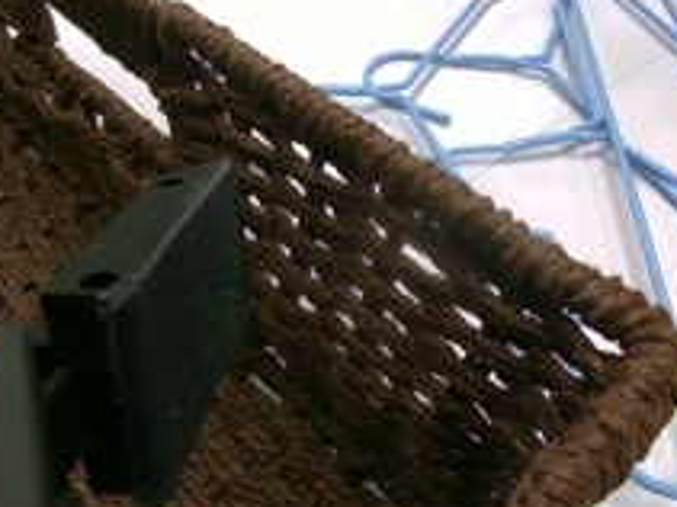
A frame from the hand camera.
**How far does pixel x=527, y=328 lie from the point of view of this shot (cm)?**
Roughly 12.8 centimeters

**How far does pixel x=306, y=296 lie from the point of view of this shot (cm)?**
Roughly 18.4 centimeters

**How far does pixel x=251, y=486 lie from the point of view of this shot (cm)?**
Roughly 20.9 centimeters

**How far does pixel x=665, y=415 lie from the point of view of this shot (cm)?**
Roughly 9.9 centimeters

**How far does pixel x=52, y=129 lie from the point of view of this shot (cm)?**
Roughly 27.8 centimeters

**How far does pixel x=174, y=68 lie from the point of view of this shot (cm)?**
Roughly 19.3 centimeters

